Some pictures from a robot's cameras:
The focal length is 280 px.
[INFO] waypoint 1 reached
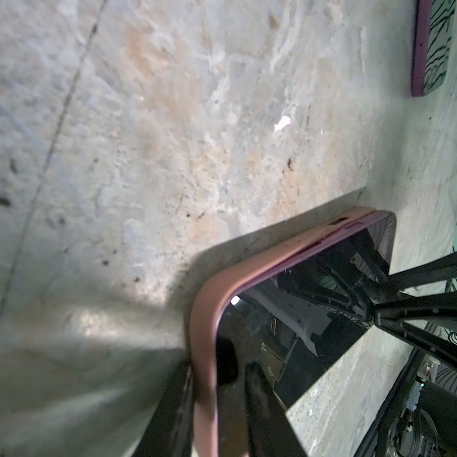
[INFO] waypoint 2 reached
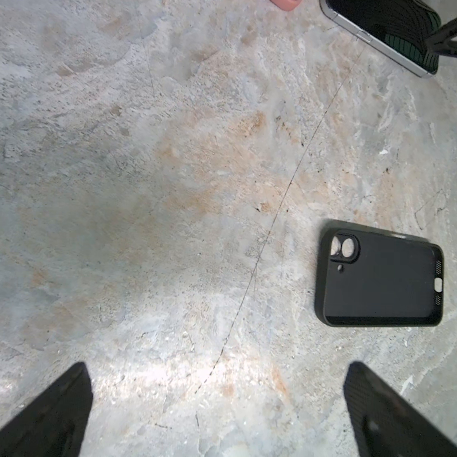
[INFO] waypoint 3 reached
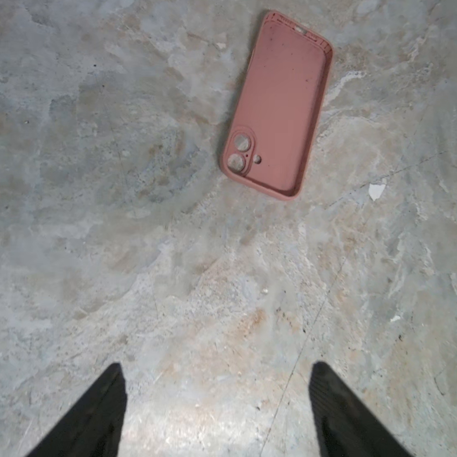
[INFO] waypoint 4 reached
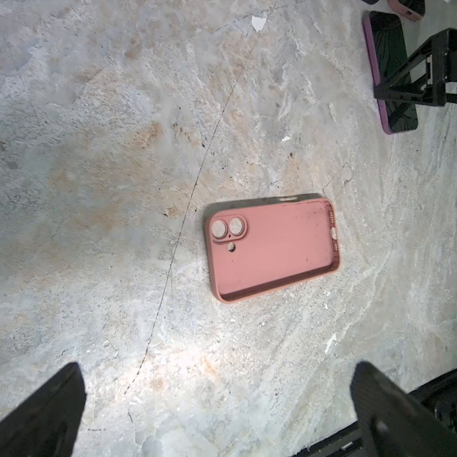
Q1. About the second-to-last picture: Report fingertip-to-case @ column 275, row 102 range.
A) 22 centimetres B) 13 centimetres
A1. A

